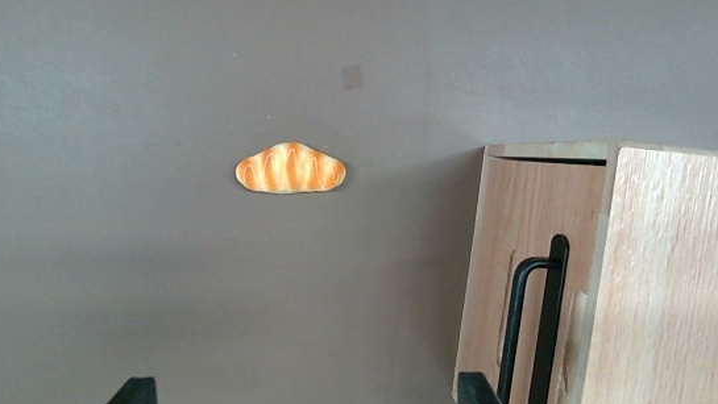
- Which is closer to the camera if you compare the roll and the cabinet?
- the cabinet
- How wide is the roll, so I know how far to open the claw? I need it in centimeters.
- 6.2 centimeters or so.
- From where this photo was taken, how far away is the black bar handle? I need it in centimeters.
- About 40.2 centimeters.
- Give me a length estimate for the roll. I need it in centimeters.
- It's about 13.6 centimeters long.
